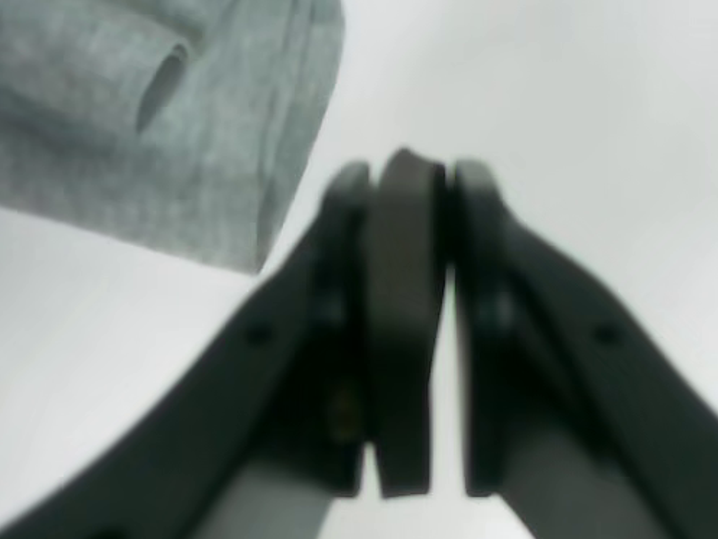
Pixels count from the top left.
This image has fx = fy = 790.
Prompt: What's the z-distance of the point at column 98, row 249 from the camera? Measure in inches. Round it. Number only.
Response: 11

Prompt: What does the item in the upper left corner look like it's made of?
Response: It looks like it's made of woven fabric.

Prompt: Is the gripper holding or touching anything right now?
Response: Nothing that can be seen

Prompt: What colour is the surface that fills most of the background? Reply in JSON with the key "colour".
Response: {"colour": "white"}

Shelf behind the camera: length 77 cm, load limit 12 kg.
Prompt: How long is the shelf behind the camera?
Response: 77 cm

Prompt: What distance is the spot located at column 205, row 70 from the camera at? Measure in inches. Round it. Number only.
Response: 11

